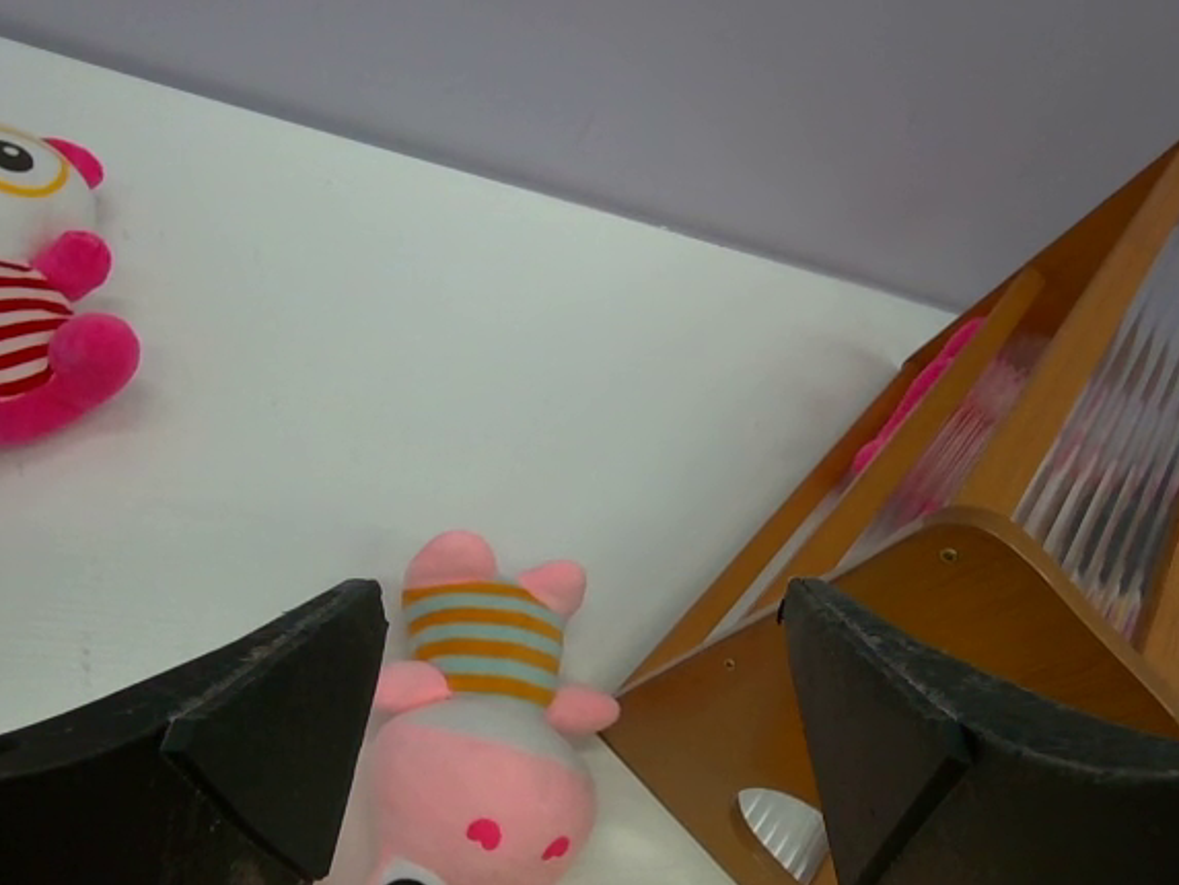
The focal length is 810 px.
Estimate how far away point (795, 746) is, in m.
0.364
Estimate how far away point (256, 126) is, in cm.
56.7
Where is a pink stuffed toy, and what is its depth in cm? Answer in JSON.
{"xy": [36, 361], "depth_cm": 39.1}
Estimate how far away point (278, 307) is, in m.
0.515
